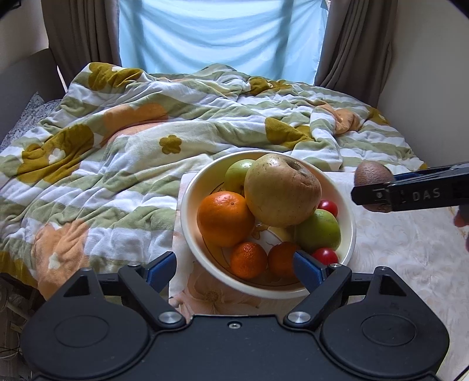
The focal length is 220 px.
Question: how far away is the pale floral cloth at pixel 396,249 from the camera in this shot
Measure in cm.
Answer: That's 23.7 cm.

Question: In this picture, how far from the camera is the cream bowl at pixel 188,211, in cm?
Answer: Estimated at 21.8 cm.

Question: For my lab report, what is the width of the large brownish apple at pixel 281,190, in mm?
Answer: 67 mm

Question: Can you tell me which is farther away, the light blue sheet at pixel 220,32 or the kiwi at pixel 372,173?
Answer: Farther: the light blue sheet

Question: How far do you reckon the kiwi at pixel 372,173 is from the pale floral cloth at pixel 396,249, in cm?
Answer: Estimated: 14.2 cm.

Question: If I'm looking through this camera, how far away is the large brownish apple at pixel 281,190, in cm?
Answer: 16.5 cm or so.

